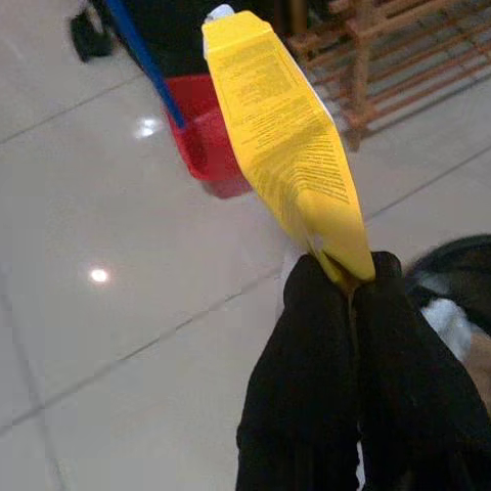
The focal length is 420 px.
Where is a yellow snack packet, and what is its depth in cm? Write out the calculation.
Position in the image: (284, 140)
Opposite edges: (242, 170), (338, 134)
Apparent size = √((338 - 242)² + (170 - 134)²) = 103 px
Physical size ≈ 3.2 cm
Depth = focal length · physical size / apparent size = 420 · 3.2 / 103 = 13.0 cm
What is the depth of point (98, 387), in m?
0.662
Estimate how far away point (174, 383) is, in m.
0.656
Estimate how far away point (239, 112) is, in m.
0.143
